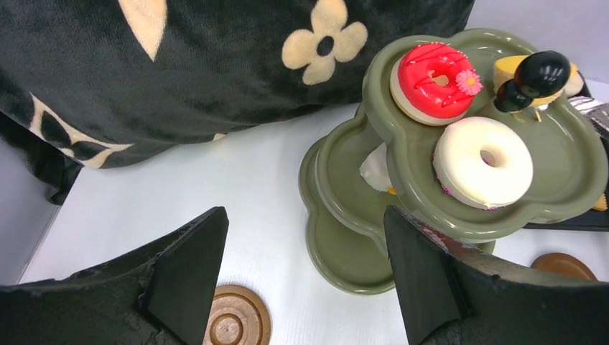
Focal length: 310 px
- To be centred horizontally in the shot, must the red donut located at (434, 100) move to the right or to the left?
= left
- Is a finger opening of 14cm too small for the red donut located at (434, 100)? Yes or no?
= no
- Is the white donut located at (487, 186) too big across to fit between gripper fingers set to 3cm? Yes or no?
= yes
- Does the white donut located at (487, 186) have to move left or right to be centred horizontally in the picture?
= left
